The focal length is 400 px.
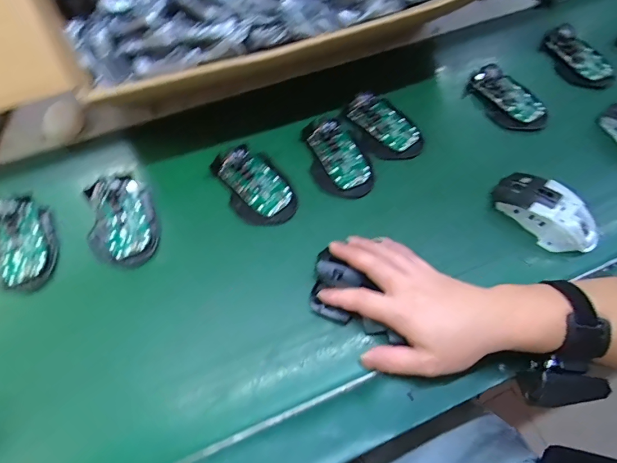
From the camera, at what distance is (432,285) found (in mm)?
380

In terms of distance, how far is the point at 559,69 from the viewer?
0.566 metres

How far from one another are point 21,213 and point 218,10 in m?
0.315

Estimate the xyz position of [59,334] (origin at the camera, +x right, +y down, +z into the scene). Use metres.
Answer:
(-0.247, 0.102, 0.402)

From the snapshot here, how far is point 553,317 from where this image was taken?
342 millimetres

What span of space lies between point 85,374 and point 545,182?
52.4 centimetres

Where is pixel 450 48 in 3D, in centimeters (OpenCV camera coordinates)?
(22.7, -29.3, 64.6)

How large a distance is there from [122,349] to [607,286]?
46.7 cm

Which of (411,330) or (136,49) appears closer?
(411,330)

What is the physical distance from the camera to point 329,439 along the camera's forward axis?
1.175 feet

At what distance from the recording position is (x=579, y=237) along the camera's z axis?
433 millimetres

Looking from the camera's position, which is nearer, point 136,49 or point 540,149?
point 136,49

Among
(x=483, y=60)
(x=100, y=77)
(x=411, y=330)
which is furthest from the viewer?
(x=483, y=60)

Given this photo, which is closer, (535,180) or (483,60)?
(535,180)

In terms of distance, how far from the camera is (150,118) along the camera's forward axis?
1.775 feet

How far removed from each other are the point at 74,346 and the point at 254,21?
0.403 metres

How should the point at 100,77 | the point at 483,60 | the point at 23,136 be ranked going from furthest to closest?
the point at 483,60 → the point at 23,136 → the point at 100,77

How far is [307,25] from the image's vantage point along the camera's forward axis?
46.7 cm

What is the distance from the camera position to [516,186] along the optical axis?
460 millimetres

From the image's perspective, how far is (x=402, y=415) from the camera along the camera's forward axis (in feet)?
1.204

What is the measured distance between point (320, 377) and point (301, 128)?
29.6cm

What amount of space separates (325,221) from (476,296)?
19.0cm

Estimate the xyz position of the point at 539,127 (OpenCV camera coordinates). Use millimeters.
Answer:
(300, -134, 525)
